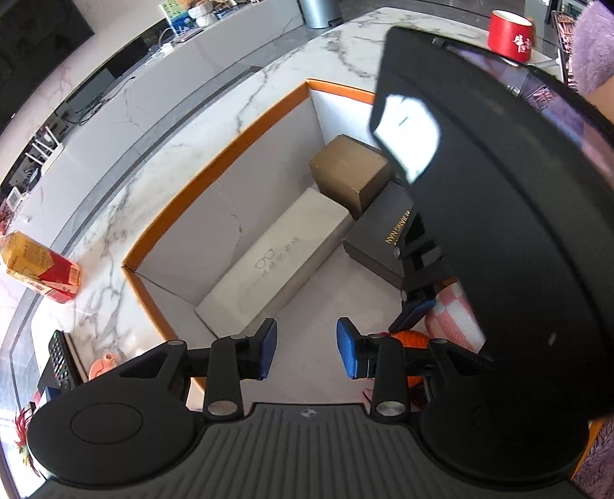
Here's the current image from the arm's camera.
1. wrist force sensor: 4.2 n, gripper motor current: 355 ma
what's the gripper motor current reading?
355 ma
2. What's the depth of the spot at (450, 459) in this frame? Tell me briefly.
Approximately 4.0 centimeters.
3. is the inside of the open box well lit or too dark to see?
well lit
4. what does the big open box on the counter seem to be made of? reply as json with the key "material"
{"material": "cardboard"}
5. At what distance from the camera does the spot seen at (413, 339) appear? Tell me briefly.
Looks like 17.2 centimeters.
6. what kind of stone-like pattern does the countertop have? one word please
marbled
